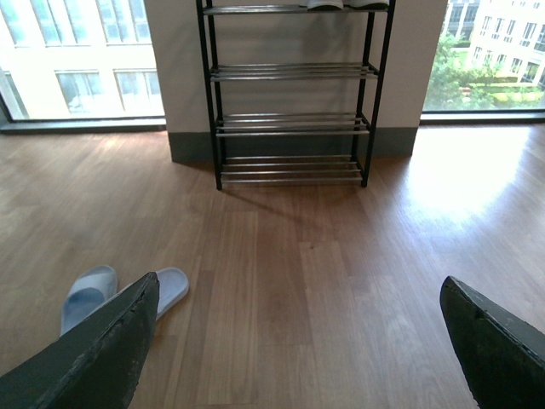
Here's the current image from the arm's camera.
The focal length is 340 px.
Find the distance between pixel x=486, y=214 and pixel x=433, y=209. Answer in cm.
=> 15.6 centimeters
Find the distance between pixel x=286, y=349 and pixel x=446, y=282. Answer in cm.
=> 59.7 centimeters
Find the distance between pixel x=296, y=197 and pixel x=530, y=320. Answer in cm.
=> 67.3 centimeters
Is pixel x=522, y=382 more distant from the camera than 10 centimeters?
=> no
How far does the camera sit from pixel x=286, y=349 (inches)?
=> 25.3 inches
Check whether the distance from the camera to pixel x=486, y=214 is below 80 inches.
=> yes
